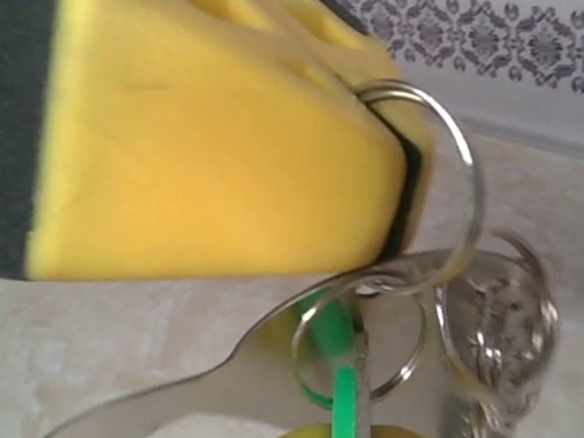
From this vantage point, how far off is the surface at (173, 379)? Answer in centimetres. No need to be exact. 43 centimetres.
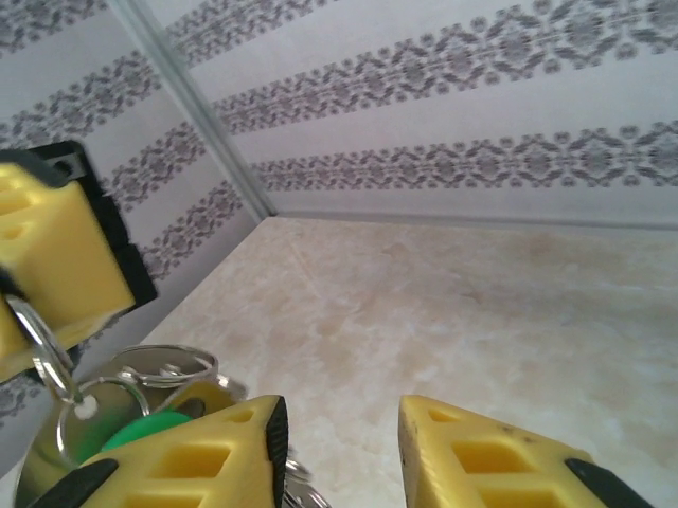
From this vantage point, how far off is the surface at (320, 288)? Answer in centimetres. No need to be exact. 60 centimetres.
